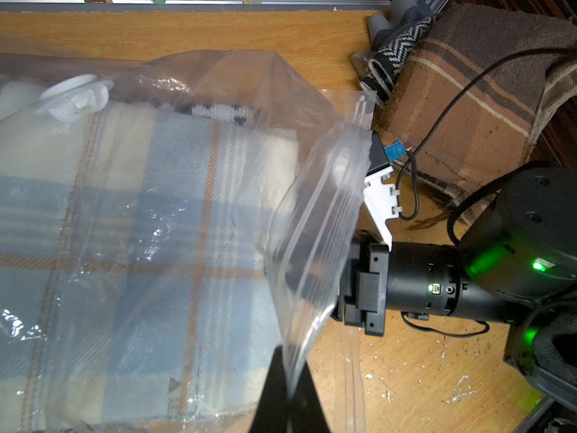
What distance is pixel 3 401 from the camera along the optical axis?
148mm

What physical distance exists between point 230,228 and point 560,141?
2.110 feet

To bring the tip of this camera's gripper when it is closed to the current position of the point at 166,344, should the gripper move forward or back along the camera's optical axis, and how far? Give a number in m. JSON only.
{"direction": "forward", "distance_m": 0.077}

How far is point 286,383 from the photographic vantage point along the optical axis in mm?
75

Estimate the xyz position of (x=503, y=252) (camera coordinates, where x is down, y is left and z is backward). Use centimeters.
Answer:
(1.9, -12.3, -14.3)

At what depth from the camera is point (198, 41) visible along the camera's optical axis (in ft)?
1.21

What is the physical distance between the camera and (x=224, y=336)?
0.18 metres

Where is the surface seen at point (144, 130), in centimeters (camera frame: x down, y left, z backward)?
(-6.7, 12.0, -19.7)

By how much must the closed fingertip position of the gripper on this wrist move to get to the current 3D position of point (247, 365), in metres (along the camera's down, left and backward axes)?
(0.057, 0.029, -0.090)

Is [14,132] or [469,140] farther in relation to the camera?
[469,140]

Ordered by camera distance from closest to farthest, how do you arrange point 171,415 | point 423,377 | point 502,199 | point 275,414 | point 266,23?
point 275,414 < point 502,199 < point 171,415 < point 423,377 < point 266,23

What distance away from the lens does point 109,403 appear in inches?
6.20

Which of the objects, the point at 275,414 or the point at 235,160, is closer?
the point at 275,414

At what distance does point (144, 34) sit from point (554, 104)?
23.87 inches

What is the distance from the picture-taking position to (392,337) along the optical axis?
0.33 metres

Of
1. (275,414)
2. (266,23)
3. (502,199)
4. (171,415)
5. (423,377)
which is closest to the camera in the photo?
(275,414)

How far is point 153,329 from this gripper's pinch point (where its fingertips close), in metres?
0.12

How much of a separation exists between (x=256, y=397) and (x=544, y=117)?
52.3cm

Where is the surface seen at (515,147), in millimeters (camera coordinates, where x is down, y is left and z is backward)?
(-92, -321, -353)

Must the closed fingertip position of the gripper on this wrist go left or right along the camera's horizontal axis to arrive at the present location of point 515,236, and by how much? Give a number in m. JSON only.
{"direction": "right", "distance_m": 0.125}

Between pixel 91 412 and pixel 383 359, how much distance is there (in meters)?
0.30

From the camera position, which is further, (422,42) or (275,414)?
(422,42)

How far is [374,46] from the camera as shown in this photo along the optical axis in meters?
0.45

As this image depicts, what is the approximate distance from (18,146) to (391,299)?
302 mm

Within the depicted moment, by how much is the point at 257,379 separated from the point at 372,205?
0.504 ft

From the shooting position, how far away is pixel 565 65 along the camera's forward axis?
35.0cm

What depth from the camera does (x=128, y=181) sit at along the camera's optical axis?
187mm
